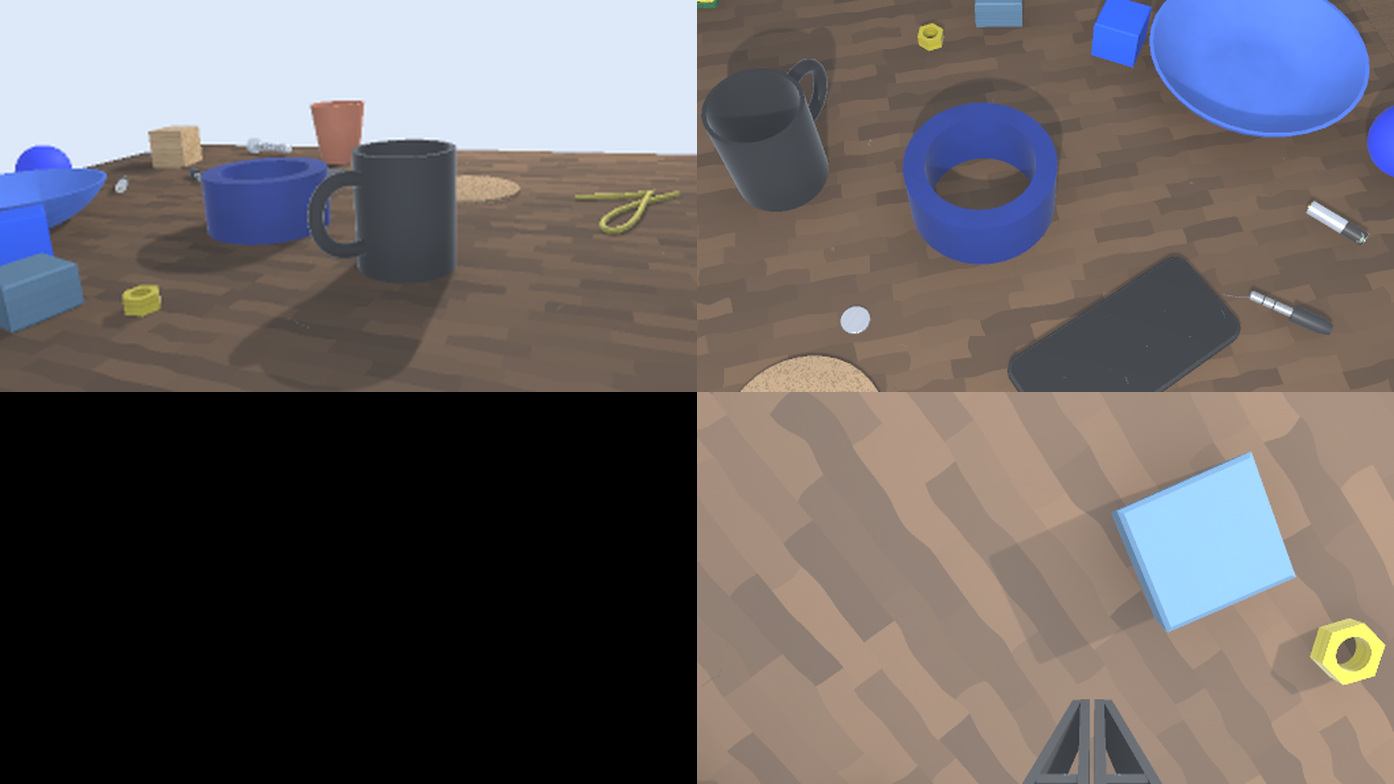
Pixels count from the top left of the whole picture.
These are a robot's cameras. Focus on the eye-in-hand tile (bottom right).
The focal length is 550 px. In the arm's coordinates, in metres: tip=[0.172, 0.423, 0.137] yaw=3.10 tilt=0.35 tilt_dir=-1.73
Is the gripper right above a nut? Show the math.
Nut: pixel (1360, 658)
Where the gripper would land: (1083, 644)
Gap right in the image ≈ 0.097 m
Gap up in the image ≈ -0.006 m
Image right, in the arm's axes = (cos(yaw), sin(yaw)) = (cos(3.10), sin(3.10)) = (-0.999, 0.042)
Image up, in the arm's axes = (-sin(yaw), cos(yaw)) = (-0.042, -0.999)
Move = gap right * image right + gap up * image up = 0.097 * (-0.999, 0.042) + (-0.006) * (-0.042, -0.999) = (-0.097, 0.010) m
Goal = tip + move = (0.172, 0.423) + (-0.097, 0.010) = (0.075, 0.433) m
Distance to move = sqrt((-0.097)^2 + 0.010^2) = 0.098 m
Lined up (within 0.02 m)? 0.098 >= 0.02, so no
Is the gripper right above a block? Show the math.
Block: pixel (1204, 543)
Where the gripper would land: (1083, 644)
Gap right in the image ≈ 0.036 m
Gap up in the image ≈ 0.036 m
Image right, in the arm's axes = (cos(yaw), sin(yaw)) = (cos(3.10), sin(3.10)) = (-0.999, 0.042)
Image up, in the arm's axes = (-sin(yaw), cos(yaw)) = (-0.042, -0.999)
Move = gap right * image right + gap up * image up = 0.036 * (-0.999, 0.042) + 0.036 * (-0.042, -0.999) = (-0.037, -0.034) m
Goal = tip + move = (0.172, 0.423) + (-0.037, -0.034) = (0.135, 0.389) m
Distance to move = sqrt((-0.037)^2 + (-0.034)^2) = 0.050 m
Lined up (within 0.02 m)? 0.050 >= 0.02, so no
